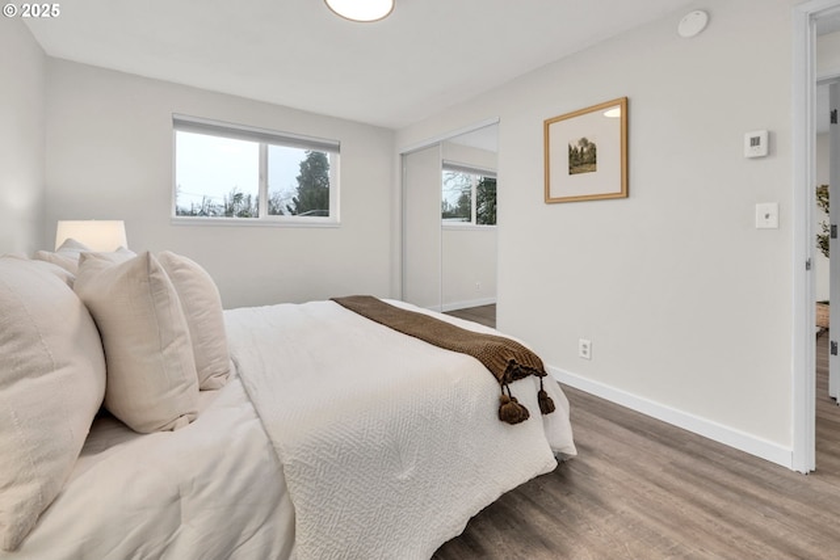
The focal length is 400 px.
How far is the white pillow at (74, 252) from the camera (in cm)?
137.3
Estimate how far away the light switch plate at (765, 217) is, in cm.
192.8
